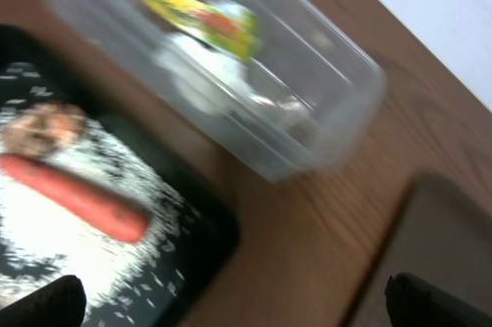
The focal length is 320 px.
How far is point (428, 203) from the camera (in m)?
0.405
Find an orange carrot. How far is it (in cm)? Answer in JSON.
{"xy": [90, 203], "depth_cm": 25.4}
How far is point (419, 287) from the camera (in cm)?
8.2
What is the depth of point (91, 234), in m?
0.274
